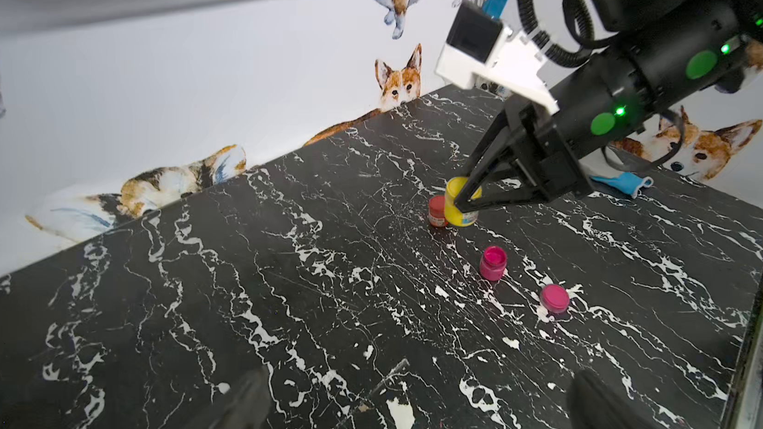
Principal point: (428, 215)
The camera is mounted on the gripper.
what's the x/y/z offset of the pink lid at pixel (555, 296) from the fingertips in inches? camera axes: x forward, y right, z down Answer: (11.6, 6.6, 1.9)
